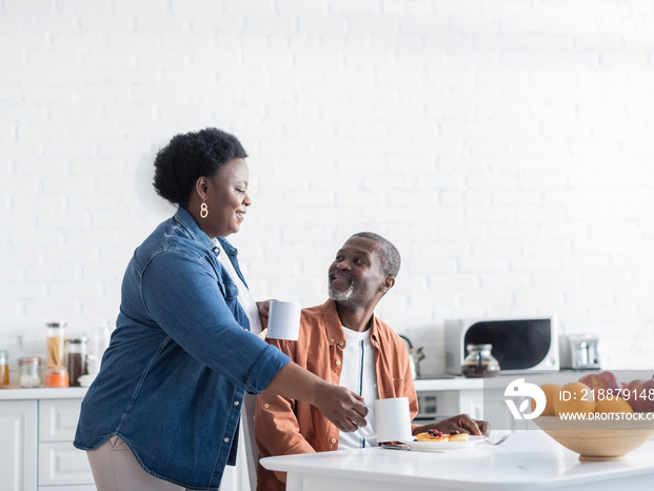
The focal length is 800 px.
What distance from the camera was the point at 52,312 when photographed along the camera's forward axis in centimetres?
353

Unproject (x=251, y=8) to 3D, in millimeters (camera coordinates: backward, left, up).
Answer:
(-3861, 367, 1145)

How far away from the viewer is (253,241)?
3.74m

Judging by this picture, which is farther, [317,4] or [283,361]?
[317,4]

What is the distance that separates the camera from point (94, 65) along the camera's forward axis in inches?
145

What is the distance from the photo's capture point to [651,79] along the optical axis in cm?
426

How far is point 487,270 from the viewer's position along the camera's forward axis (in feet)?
13.0

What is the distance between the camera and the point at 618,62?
425 centimetres

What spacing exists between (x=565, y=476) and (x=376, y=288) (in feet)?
3.84

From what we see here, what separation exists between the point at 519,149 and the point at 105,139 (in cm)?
205

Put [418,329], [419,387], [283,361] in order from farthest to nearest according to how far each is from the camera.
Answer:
[418,329], [419,387], [283,361]

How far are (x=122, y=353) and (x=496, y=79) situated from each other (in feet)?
9.82

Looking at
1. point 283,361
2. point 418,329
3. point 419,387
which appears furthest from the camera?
point 418,329

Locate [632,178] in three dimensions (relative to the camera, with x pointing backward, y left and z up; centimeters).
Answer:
(-418, -159, 35)

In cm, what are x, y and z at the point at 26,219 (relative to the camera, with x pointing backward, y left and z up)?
(-355, 134, 12)

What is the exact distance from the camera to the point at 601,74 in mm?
4230

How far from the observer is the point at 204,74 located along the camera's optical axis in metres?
3.78

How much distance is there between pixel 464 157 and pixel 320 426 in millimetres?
2302

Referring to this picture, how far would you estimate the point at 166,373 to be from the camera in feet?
5.32

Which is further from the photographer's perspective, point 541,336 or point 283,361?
point 541,336

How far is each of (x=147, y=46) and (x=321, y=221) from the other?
1.16m

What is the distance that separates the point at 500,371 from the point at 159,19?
2.27 metres

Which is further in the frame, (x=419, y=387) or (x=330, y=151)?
(x=330, y=151)
